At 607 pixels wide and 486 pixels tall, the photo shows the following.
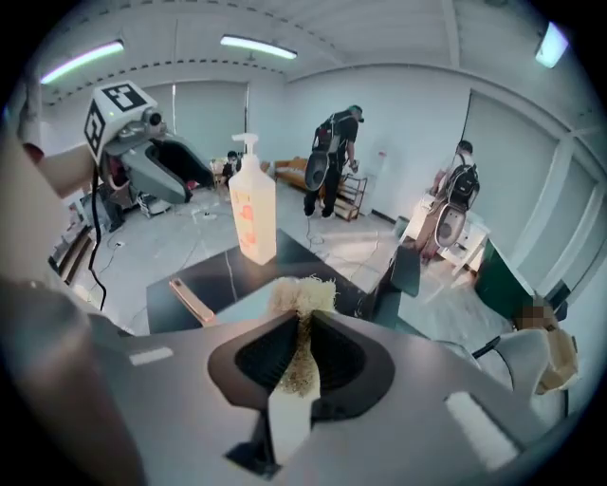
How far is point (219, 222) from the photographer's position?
1913mm

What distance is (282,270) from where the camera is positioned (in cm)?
38.8

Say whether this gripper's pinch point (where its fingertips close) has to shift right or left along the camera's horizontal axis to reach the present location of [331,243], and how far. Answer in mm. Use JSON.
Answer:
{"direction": "right", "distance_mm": 333}

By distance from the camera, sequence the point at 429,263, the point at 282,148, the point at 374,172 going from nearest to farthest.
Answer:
1. the point at 429,263
2. the point at 374,172
3. the point at 282,148

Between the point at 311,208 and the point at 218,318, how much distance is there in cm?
202.0

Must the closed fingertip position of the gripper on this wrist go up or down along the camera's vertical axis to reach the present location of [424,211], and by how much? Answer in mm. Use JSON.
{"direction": "up", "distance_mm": 432}

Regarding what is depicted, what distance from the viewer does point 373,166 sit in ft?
7.283

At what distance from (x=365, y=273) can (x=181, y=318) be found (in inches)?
60.23

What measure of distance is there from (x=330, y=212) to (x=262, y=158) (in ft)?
9.381

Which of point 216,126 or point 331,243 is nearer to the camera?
point 331,243

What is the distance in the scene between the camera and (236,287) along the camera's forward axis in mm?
333

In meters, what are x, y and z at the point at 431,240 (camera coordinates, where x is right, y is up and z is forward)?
(1.534, -0.009, 1.424)

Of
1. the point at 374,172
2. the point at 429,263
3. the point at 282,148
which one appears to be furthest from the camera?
the point at 282,148

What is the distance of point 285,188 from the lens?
3.226m

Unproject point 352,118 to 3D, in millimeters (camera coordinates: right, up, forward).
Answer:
(558, 1472, 1370)

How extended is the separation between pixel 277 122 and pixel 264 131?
441mm

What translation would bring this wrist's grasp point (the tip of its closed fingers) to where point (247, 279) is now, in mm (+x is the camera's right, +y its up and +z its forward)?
(-149, -52, 247)

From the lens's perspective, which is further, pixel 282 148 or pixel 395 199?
pixel 282 148

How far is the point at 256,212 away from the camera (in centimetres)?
30.0

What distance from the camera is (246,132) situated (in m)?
3.035

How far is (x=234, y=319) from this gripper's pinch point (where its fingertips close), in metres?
0.251

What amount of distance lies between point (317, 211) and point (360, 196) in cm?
78.7

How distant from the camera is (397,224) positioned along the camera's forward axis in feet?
6.573

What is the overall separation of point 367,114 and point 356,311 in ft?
9.747

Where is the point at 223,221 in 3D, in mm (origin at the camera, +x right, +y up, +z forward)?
(-1226, 271, 1933)

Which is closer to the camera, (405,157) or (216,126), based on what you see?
(405,157)

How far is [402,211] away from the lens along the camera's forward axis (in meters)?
2.170
